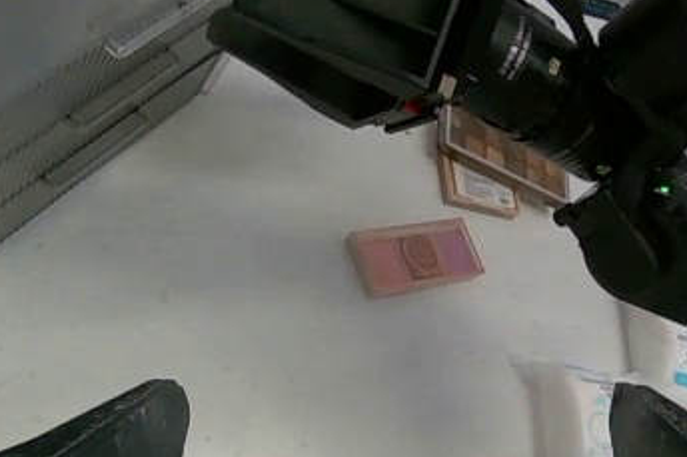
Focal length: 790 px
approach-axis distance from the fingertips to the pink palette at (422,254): 12.0 inches.
